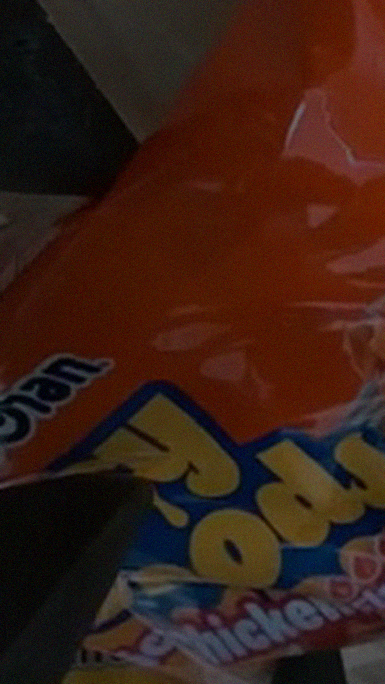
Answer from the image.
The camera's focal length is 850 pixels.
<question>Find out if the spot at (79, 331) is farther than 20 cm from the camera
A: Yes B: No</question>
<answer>B</answer>
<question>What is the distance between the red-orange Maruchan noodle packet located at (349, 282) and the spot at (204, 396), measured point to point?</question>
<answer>2.5 cm</answer>
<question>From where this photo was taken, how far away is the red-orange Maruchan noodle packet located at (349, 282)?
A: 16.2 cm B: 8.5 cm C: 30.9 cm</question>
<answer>B</answer>
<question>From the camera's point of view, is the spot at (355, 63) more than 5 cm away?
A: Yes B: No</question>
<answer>A</answer>
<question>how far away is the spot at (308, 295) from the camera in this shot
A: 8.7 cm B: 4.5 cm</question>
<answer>A</answer>
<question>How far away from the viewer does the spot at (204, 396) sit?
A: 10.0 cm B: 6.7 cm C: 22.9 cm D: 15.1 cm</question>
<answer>A</answer>
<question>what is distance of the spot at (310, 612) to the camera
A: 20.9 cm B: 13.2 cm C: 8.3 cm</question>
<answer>B</answer>
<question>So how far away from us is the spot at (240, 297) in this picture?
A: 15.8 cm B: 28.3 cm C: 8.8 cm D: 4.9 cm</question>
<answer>C</answer>
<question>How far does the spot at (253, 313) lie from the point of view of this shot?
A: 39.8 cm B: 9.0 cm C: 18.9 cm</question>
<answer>B</answer>
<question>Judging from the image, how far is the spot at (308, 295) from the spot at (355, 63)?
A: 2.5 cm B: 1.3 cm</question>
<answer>A</answer>
